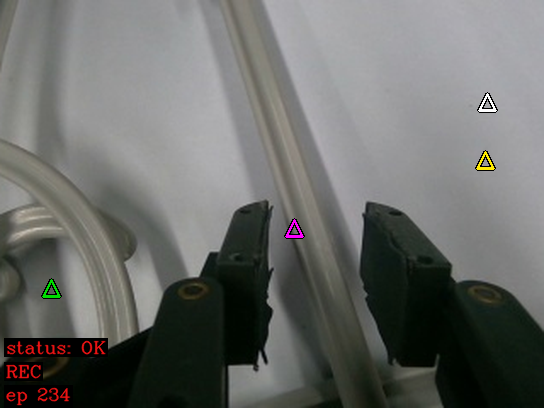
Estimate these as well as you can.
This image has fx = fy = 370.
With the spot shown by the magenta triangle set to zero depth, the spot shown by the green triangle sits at 2.2 centimetres.
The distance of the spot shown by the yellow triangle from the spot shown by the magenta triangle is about 7.9 centimetres.
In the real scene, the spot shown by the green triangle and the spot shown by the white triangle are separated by 16.8 centimetres, point to point.
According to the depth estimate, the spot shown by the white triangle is 13.5 centimetres from the camera.
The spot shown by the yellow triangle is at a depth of 13.0 centimetres.
